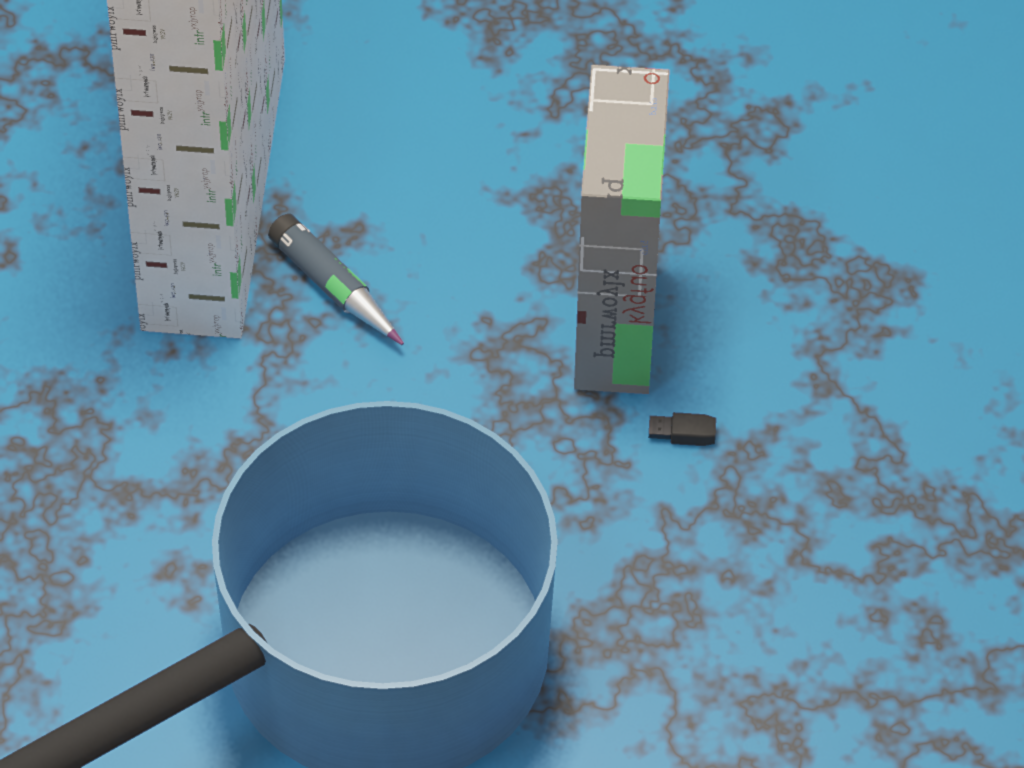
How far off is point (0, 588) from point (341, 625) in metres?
0.178

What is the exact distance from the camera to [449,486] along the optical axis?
215.7cm

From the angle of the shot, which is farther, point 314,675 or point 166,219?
point 166,219

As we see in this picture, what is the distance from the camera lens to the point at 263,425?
2222 mm

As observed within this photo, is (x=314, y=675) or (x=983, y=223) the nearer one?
(x=314, y=675)

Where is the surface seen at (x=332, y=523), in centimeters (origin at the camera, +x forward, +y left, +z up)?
(218.1, 9.3, -7.2)

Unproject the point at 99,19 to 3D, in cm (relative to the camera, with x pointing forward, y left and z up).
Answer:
(238.7, 23.5, 20.7)

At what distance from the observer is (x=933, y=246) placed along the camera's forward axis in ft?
7.537

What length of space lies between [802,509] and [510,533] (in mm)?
160

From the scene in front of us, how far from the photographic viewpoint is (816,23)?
2391 mm

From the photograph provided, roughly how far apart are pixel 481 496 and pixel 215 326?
19.6 centimetres

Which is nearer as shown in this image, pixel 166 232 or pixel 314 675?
pixel 314 675

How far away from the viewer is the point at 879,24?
7.844 ft

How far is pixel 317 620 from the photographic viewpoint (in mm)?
2146

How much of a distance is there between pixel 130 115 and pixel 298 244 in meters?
0.189

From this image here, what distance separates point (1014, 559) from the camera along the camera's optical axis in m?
2.177

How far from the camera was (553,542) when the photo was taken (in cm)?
206.6
